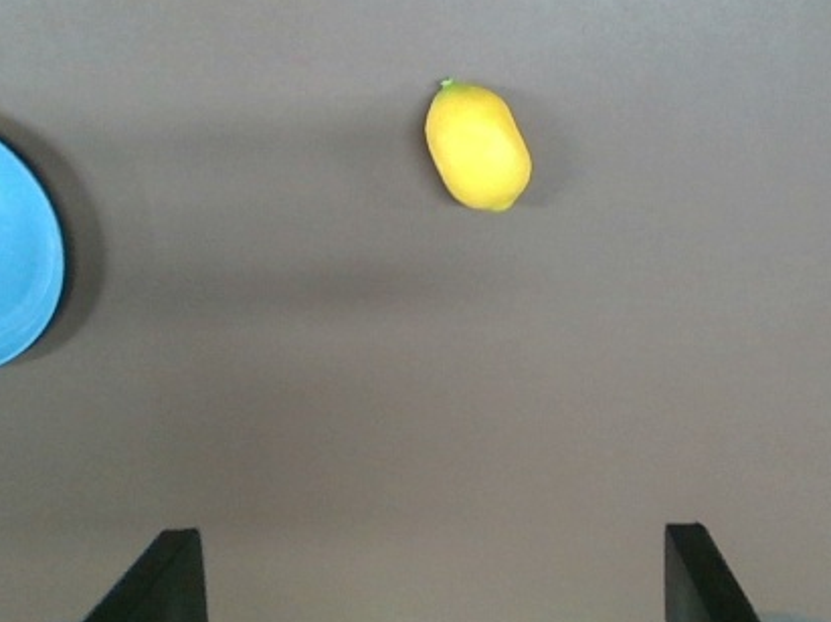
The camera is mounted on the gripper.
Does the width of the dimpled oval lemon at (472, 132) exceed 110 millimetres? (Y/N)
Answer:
N
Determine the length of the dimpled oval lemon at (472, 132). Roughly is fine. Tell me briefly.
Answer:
I'd put the dimpled oval lemon at (472, 132) at 89 millimetres.
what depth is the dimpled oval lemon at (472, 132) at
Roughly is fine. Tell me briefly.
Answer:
The camera is 485 millimetres from the dimpled oval lemon at (472, 132).
